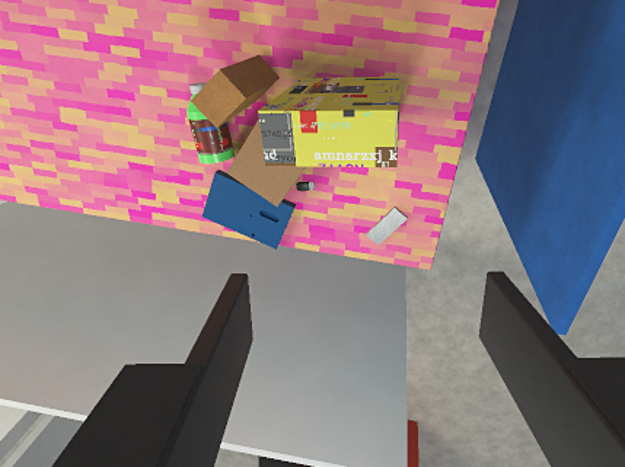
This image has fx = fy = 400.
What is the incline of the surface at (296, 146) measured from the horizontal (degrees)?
about 0°
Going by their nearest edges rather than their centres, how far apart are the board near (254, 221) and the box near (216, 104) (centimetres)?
about 15 cm
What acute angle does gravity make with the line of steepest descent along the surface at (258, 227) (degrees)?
about 89°
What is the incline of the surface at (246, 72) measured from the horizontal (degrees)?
about 90°
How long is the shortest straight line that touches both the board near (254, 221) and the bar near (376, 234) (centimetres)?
about 14 cm
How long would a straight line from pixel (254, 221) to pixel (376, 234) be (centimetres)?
about 23 cm
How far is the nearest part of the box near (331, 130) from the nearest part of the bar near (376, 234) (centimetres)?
about 16 cm
